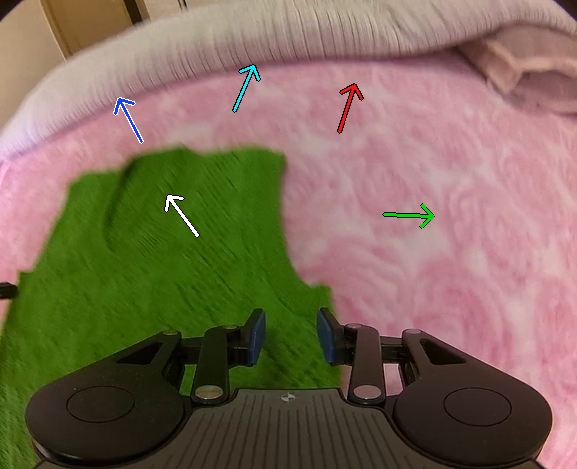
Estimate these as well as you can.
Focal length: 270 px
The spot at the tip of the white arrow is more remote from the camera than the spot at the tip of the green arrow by 42 millimetres.
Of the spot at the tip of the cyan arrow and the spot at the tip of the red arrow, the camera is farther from the spot at the tip of the cyan arrow.
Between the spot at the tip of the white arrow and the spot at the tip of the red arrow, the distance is 323 millimetres.
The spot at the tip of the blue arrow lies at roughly 474 millimetres from the camera.
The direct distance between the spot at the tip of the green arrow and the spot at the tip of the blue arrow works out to 673 millimetres.
